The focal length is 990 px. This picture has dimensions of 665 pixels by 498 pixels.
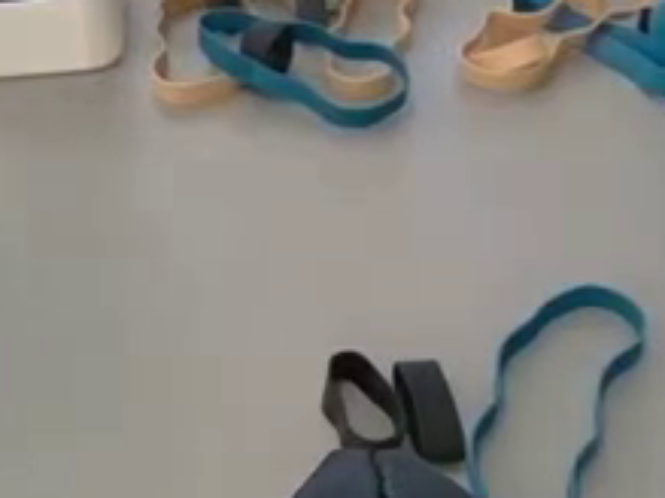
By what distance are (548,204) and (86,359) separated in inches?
10.34

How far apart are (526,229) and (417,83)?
15.3cm

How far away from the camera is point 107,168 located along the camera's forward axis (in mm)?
580

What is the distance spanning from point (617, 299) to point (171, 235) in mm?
233

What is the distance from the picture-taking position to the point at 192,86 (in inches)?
24.54

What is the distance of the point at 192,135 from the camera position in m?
0.603

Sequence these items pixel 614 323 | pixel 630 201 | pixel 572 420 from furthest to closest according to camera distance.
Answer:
pixel 630 201, pixel 614 323, pixel 572 420

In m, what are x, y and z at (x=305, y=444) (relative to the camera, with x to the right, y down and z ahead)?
(-0.012, 0.086, 0.426)

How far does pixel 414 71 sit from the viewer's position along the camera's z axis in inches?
25.76

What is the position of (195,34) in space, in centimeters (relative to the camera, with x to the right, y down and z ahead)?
(-9.5, -14.6, 68.4)

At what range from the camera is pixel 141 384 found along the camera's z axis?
45.3cm

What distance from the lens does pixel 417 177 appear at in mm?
569

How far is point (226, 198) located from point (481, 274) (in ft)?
0.491

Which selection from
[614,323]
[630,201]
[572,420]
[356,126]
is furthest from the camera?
[356,126]

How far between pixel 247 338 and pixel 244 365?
18 millimetres

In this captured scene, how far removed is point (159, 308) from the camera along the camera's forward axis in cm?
49.0

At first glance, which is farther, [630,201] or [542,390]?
[630,201]

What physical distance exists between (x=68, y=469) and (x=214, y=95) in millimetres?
290

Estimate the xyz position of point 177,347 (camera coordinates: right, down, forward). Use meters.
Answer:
(-0.075, 0.048, 0.470)

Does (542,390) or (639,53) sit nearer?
(542,390)

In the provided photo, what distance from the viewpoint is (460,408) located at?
17.37 inches

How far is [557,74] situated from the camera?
65.2 centimetres
